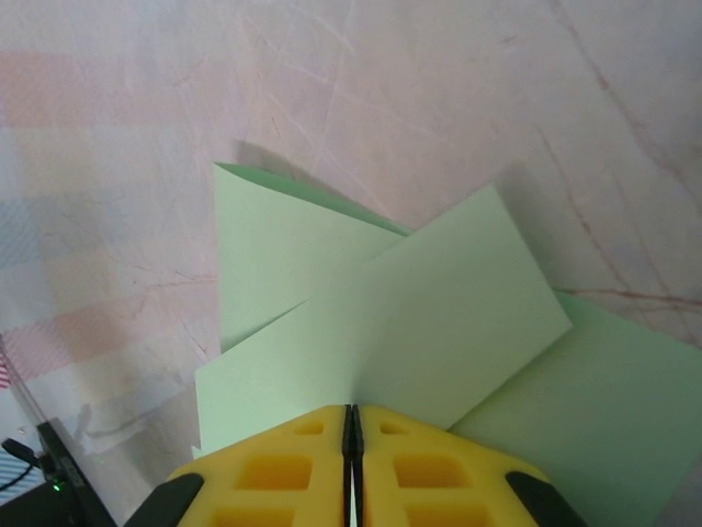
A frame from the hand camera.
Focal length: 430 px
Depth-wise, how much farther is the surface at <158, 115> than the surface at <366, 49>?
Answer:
The surface at <158, 115> is farther by 5.1cm.
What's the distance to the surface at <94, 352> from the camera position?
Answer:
Roughly 23.8cm from the viewpoint.
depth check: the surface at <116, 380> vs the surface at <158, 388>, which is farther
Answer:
The surface at <116, 380>, it's more distant.
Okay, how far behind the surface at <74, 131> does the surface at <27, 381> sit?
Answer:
Estimated 29.6cm.
